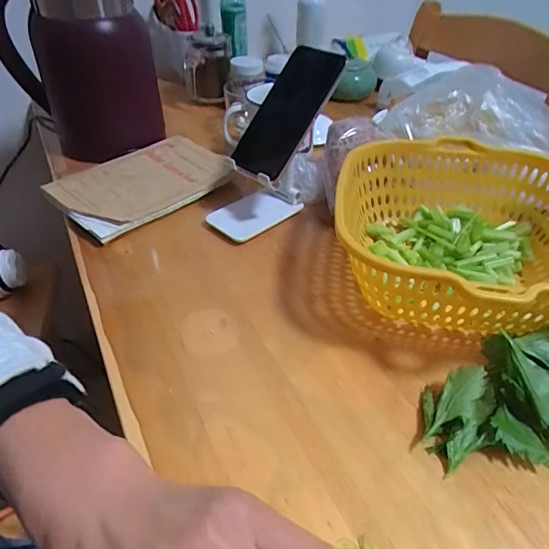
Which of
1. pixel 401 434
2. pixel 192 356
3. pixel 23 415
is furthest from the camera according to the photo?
pixel 192 356

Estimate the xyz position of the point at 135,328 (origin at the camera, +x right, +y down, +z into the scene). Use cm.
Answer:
(-12.5, 4.9, 40.9)

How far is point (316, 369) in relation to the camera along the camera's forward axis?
371 millimetres

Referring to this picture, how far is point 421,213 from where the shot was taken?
0.51m

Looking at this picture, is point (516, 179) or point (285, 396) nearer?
point (285, 396)

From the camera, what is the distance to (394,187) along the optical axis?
1.717 ft

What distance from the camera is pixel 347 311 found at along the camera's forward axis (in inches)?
16.80

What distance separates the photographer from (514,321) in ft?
1.18

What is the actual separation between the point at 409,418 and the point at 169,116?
73.1cm

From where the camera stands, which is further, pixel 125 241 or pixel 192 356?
pixel 125 241

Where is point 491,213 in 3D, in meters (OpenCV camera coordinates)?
(0.243, -0.068, 0.508)

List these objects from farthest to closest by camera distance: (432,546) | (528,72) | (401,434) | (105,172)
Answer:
(528,72) > (105,172) > (401,434) > (432,546)

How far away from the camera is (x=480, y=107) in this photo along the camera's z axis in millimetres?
623

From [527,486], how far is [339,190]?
27.1cm

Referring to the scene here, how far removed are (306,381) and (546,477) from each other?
17.6cm

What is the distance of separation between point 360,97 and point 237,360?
0.71 meters

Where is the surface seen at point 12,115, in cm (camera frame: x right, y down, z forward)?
(-45.3, -27.5, 78.4)

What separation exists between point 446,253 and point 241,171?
0.24 meters

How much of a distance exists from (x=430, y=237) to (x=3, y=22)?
2.205 feet

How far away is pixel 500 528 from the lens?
0.28 meters

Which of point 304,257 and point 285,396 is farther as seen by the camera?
point 304,257

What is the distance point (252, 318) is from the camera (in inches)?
16.36

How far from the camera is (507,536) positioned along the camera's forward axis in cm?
27.8
